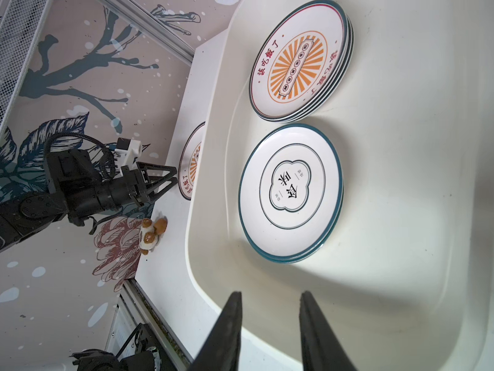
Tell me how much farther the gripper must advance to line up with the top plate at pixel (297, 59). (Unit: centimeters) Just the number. 31.7
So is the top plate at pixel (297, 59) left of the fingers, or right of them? right
